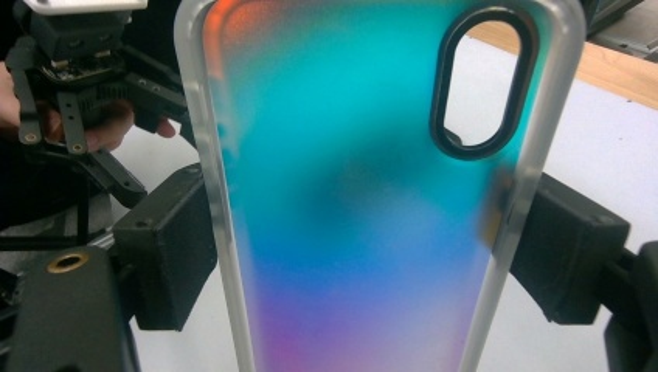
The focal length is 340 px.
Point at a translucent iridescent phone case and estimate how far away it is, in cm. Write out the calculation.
Position in the image: (368, 210)
Edges: (208, 186), (534, 186)
Size in pixels = 534 - 208 = 326 px
Physical size ~ 7.6 cm
Distance = focal length * physical size / size in pixels = 340 * 7.6 / 326 = 7.9 cm
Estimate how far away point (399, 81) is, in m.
0.068
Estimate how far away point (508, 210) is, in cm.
8.0
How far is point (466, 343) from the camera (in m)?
0.103
